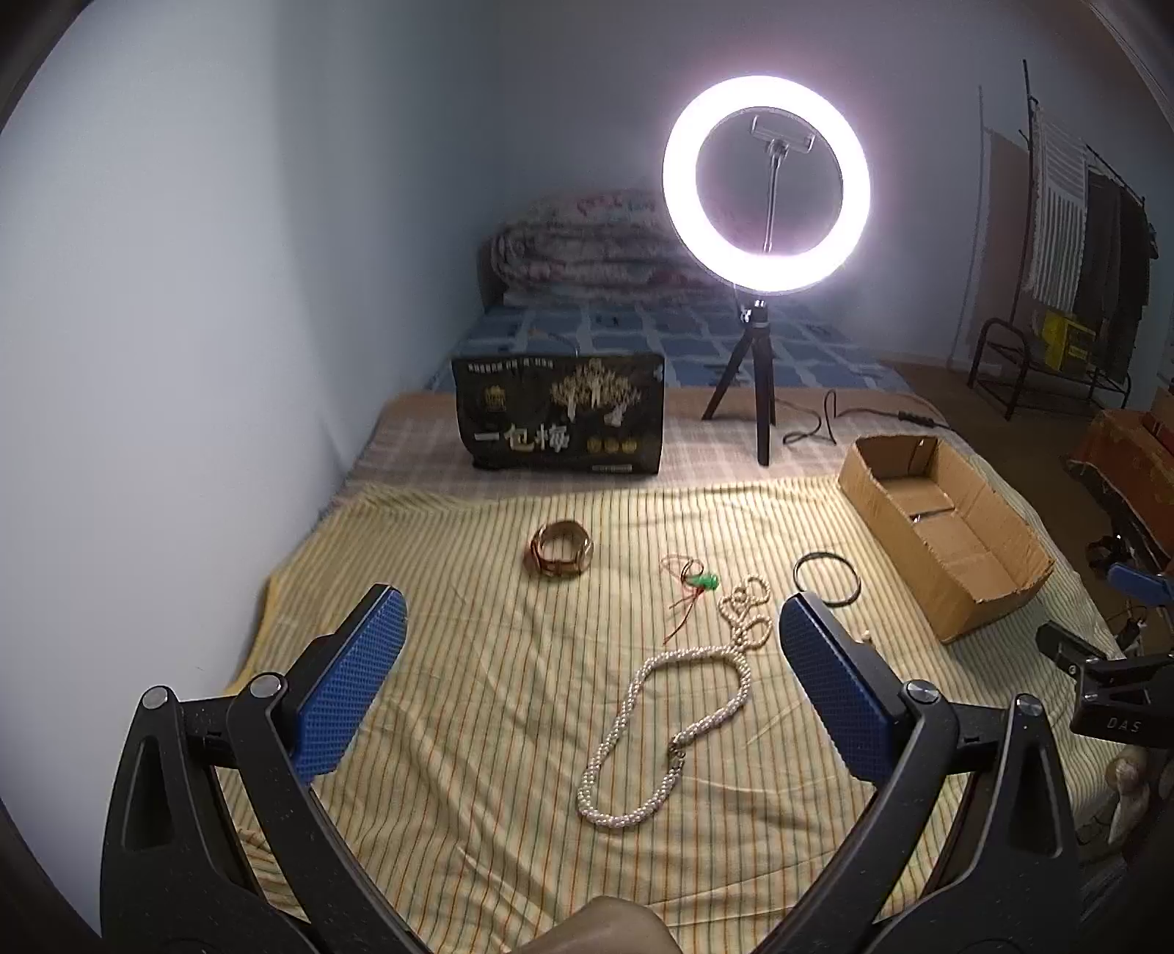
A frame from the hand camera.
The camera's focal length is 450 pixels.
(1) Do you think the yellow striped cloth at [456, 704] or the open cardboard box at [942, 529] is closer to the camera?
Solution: the yellow striped cloth
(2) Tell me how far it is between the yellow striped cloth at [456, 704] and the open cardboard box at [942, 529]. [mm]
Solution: 541 millimetres
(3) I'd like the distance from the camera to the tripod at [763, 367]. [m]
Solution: 0.531 metres
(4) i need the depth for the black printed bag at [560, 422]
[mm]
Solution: 513 millimetres
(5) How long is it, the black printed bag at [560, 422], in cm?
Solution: 23.8 centimetres
